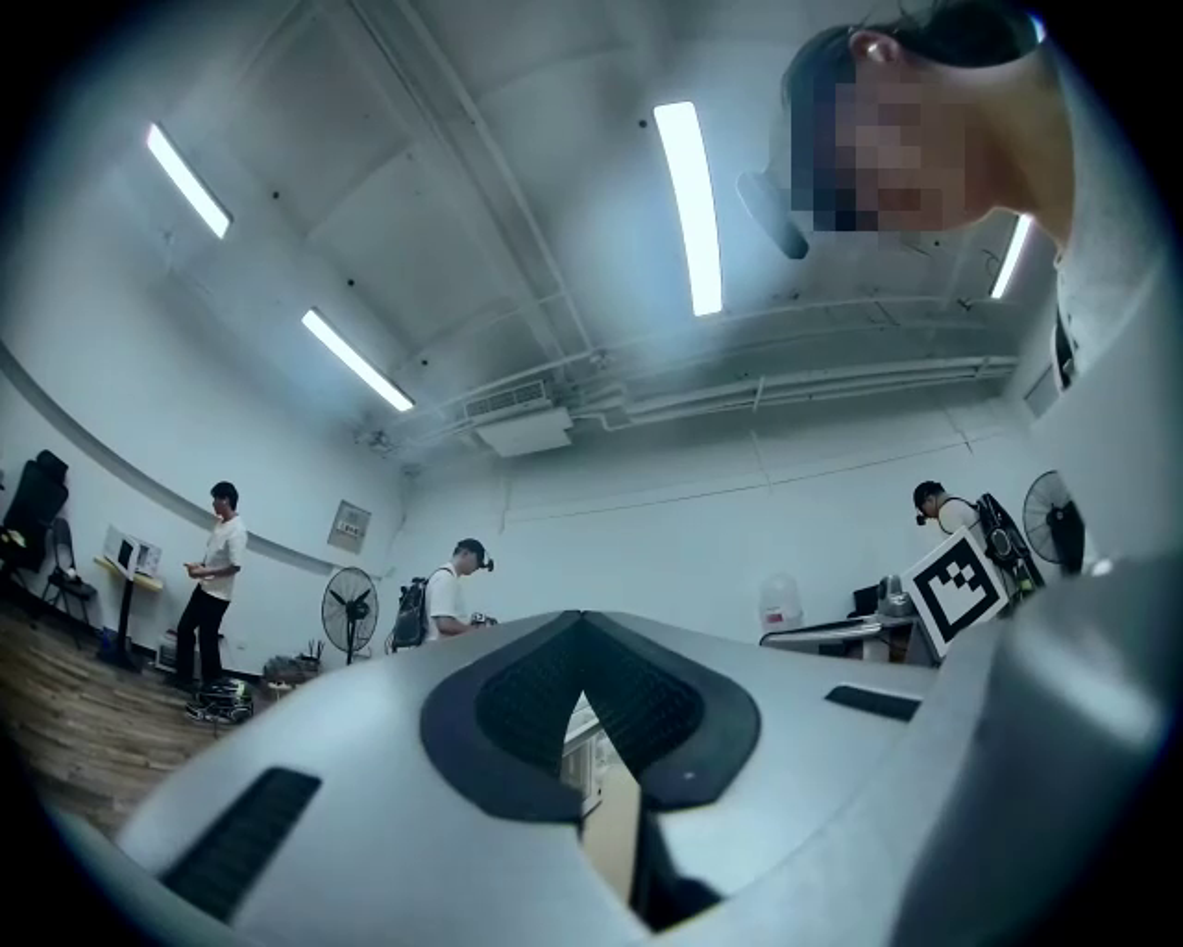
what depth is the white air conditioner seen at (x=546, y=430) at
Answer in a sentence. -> The camera is 271.1cm from the white air conditioner seen at (x=546, y=430).
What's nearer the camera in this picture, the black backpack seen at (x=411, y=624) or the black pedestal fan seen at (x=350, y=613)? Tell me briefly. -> Should be the black backpack.
